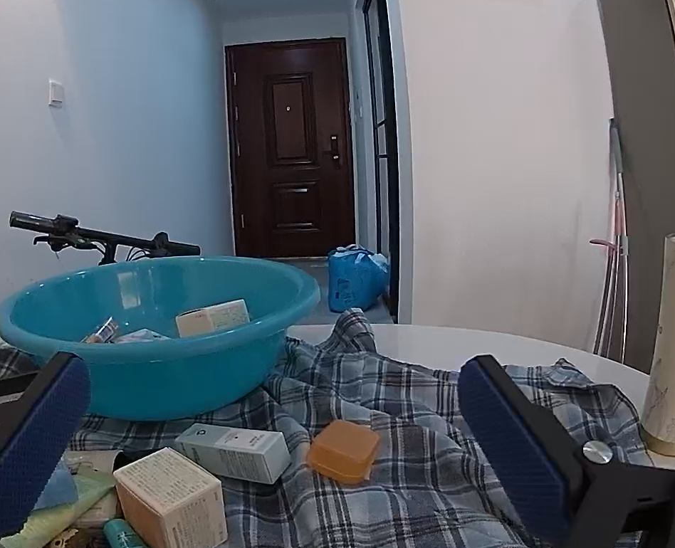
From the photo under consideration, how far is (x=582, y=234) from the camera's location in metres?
1.645

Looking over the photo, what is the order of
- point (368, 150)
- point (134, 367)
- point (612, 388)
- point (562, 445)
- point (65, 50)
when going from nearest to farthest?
1. point (562, 445)
2. point (134, 367)
3. point (612, 388)
4. point (65, 50)
5. point (368, 150)

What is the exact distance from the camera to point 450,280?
5.513 feet

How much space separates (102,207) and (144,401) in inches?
62.51

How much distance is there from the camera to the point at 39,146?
1.156 metres

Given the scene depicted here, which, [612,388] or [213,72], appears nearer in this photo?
[612,388]

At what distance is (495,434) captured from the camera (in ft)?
0.304

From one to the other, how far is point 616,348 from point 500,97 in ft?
3.617

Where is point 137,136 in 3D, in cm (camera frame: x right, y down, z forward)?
(-99.2, -68.5, 195.6)

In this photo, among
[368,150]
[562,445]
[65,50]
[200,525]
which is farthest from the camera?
[368,150]

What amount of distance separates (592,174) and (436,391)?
1.625 m

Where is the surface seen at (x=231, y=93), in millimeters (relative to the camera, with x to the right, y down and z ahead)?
(-1011, -1772, 3962)

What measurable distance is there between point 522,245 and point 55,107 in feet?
6.043

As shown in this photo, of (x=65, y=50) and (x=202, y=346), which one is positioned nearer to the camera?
(x=202, y=346)

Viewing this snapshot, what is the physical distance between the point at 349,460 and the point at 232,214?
164.86 inches

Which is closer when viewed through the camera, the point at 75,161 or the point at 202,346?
the point at 202,346

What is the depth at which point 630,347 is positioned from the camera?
1.530 metres

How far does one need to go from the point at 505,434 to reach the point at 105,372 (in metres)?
0.303

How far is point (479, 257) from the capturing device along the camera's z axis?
1659 millimetres

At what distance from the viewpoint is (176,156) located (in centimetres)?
258.7

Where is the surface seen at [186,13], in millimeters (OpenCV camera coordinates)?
(-1036, -1874, 2611)

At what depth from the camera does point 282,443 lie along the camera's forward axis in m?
0.283

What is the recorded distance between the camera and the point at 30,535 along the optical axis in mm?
162
